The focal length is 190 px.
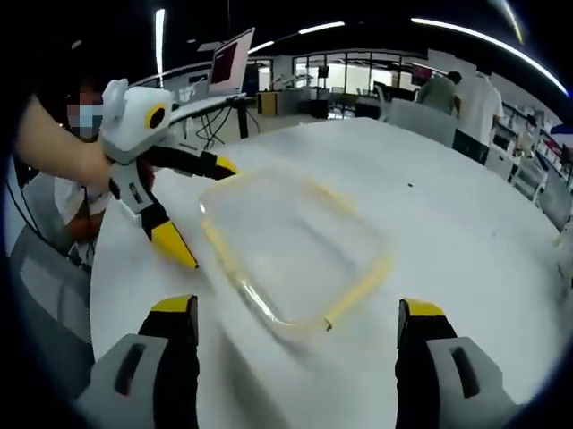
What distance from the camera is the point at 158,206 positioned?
0.142 meters

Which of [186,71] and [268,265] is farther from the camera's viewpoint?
[186,71]

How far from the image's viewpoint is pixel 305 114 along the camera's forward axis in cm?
448.3

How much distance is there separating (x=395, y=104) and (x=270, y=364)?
140.1 cm

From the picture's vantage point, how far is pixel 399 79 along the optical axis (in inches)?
133.77

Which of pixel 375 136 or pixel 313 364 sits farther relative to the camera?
pixel 375 136

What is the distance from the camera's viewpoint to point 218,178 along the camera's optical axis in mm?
237

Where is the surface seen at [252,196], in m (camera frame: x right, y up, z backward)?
(-0.069, 0.035, -0.311)

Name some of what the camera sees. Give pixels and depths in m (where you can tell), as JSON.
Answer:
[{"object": "monitor", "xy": [228, 58]}, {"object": "container", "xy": [291, 246], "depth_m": 0.225}]

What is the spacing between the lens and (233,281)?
7.40 inches

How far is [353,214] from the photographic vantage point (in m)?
0.267

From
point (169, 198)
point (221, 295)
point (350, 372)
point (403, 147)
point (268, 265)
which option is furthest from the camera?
point (403, 147)

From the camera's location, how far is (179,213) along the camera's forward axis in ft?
0.926

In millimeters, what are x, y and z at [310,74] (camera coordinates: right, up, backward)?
(482, 4100, -4298)

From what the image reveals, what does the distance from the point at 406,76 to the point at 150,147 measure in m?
5.679

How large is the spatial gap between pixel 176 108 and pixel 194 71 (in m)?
5.376

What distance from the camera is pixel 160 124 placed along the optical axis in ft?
0.467

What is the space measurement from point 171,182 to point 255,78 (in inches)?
218.44
